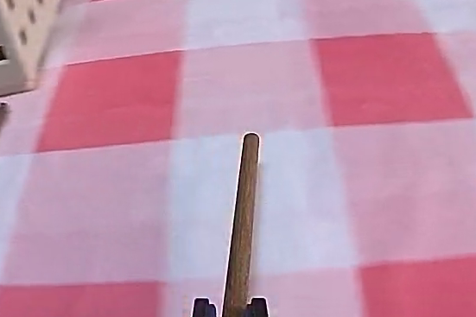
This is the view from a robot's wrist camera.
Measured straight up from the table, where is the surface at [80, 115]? about 0.0 centimeters
